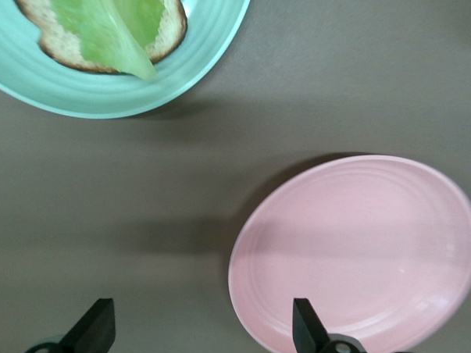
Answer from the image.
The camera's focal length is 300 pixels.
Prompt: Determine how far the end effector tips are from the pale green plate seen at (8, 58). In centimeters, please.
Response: 19.3 centimeters.

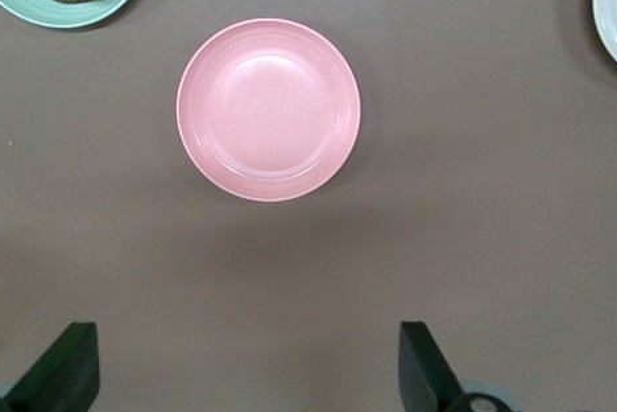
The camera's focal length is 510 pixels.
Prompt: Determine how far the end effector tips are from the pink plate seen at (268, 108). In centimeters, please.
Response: 41.6 centimeters.

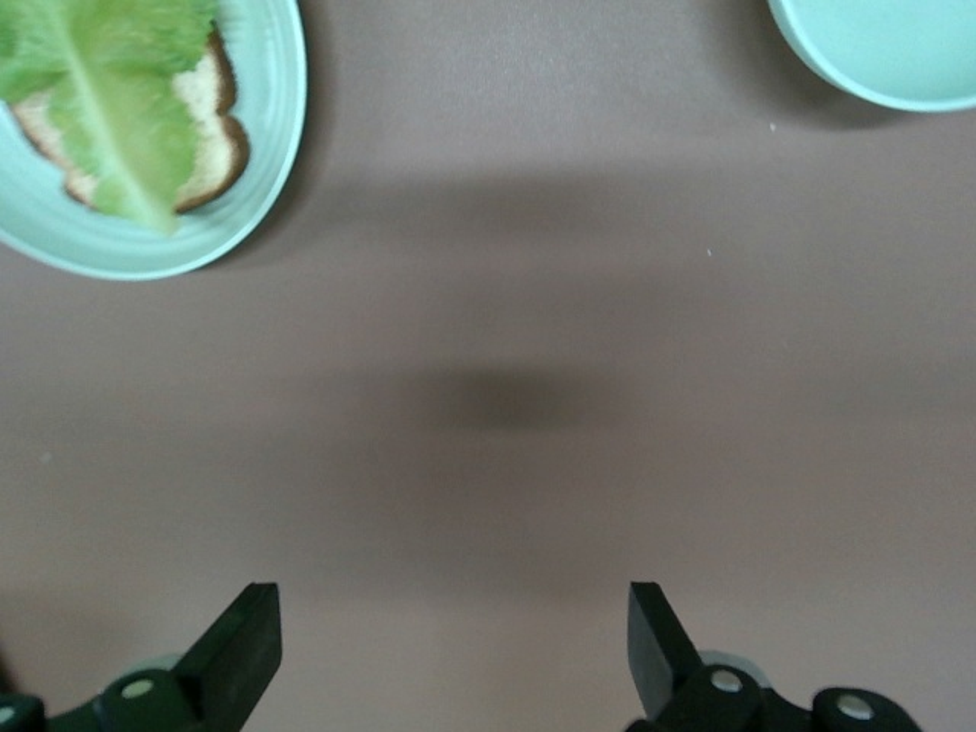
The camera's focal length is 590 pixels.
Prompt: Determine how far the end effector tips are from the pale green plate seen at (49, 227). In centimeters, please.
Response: 27.9 centimeters.

